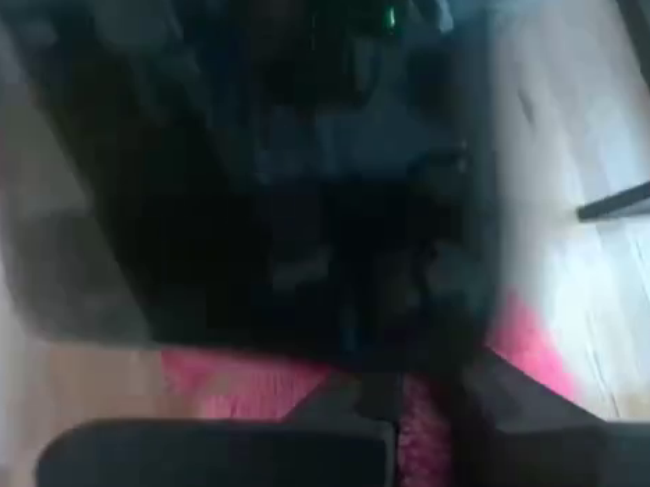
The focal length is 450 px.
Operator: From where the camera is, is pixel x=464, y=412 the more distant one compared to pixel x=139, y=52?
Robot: no
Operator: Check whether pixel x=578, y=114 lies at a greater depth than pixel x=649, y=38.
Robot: no
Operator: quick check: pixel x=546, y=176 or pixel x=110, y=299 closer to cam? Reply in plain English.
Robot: Out of pixel x=546, y=176 and pixel x=110, y=299, closest to the camera is pixel x=110, y=299.
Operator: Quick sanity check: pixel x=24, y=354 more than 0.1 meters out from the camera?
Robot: yes
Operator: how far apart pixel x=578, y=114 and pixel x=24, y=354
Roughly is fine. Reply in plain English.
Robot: The vector from pixel x=578, y=114 to pixel x=24, y=354 has a length of 0.39 meters.
